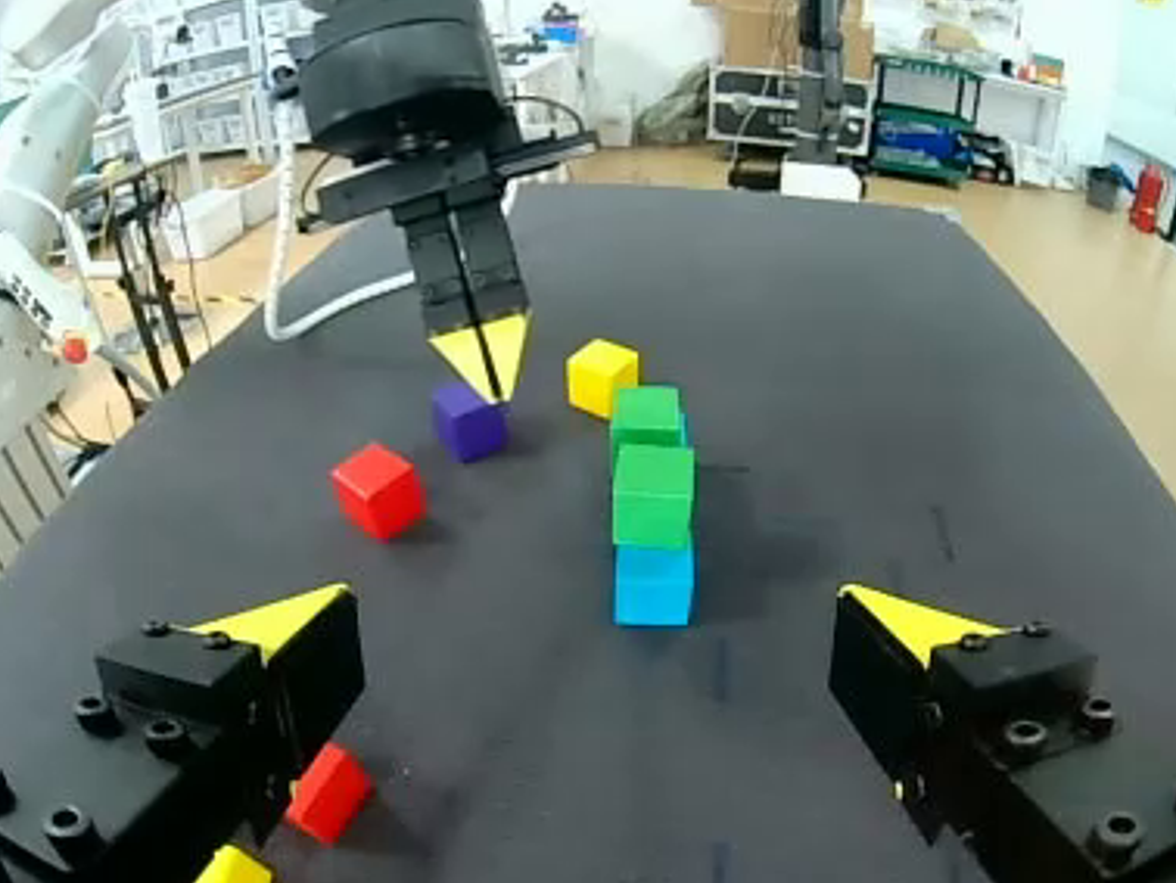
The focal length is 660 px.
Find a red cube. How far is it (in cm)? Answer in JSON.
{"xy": [374, 483], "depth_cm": 28.4}
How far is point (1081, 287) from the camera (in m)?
2.414
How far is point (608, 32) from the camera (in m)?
3.940
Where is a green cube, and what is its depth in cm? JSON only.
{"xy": [651, 474], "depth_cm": 25.0}
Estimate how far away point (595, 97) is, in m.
4.171
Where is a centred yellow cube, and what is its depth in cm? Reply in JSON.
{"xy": [605, 365], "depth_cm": 37.5}
